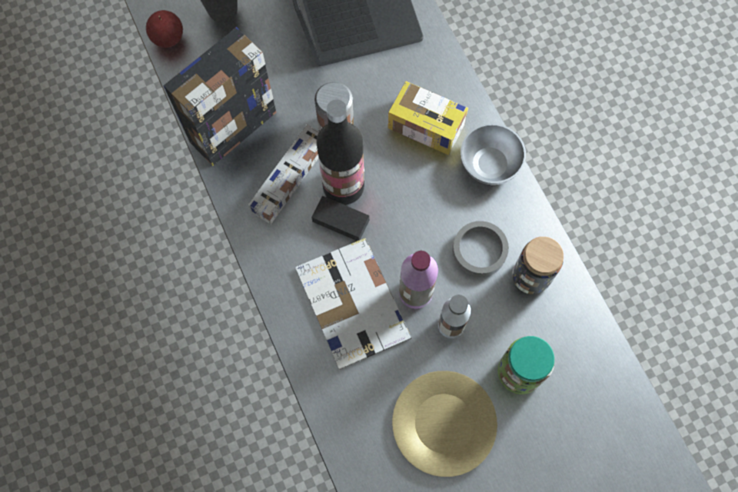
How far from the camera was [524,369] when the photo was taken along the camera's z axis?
1359mm

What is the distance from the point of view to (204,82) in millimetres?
1416

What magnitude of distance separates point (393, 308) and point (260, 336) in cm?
94.6

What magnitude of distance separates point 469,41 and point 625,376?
1468 millimetres

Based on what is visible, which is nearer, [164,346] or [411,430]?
[411,430]

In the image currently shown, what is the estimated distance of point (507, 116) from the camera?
2584 mm

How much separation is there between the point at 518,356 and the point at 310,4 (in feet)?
2.64

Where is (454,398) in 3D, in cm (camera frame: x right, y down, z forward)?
(14.4, 25.6, 146.1)

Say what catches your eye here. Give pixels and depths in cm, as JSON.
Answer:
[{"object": "box", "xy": [286, 176], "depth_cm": 155.6}, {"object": "plate", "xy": [444, 423], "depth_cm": 144.8}]

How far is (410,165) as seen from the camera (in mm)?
1602

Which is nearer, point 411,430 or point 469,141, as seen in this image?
point 411,430

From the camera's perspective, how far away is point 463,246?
155.1 cm

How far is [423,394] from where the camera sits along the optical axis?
1459mm

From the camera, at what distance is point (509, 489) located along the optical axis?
1418mm

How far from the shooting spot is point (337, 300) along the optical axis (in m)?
1.51

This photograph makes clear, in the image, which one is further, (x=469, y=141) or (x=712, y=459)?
(x=712, y=459)

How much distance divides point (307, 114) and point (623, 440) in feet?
2.65

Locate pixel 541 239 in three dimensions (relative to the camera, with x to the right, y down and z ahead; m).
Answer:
(0.283, -0.011, 1.426)
